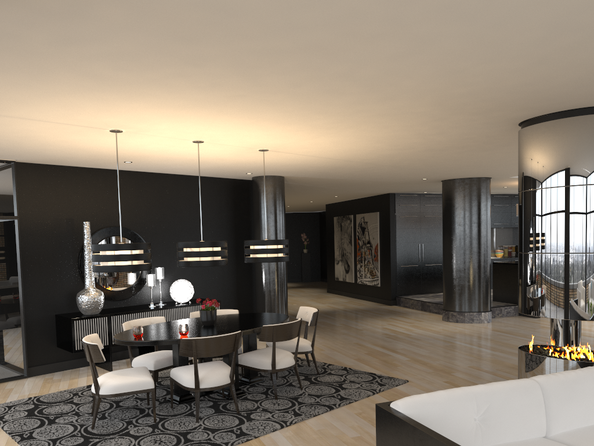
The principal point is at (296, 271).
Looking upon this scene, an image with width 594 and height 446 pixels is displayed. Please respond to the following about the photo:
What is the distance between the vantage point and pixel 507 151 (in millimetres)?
6657

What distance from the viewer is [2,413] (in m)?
5.11

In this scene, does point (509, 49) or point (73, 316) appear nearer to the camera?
point (509, 49)

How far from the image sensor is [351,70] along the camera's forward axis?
10.7ft

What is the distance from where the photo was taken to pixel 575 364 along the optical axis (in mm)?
4560

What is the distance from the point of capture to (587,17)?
2.56 m

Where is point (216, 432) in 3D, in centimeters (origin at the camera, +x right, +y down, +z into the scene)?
(-70, 139, 446)

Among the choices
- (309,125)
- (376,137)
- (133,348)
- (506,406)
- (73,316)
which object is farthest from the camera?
(133,348)

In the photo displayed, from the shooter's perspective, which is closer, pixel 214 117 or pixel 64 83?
pixel 64 83

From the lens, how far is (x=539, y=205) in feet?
15.4

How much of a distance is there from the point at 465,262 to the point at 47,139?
7.36 m

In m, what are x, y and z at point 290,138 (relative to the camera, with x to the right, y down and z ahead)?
(-0.06, -1.41, 5.41)

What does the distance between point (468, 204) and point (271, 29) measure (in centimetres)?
774

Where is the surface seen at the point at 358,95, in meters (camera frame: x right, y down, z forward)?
(0.46, -1.32, 3.84)

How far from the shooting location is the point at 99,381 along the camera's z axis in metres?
4.74

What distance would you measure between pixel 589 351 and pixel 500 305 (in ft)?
19.9

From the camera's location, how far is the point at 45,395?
571 cm

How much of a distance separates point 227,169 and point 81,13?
5.23 metres

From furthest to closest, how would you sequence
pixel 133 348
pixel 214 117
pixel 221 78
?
pixel 133 348 → pixel 214 117 → pixel 221 78

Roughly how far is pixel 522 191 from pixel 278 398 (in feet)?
10.5

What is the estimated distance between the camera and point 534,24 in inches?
103

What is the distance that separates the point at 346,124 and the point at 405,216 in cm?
800

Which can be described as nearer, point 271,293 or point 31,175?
point 31,175
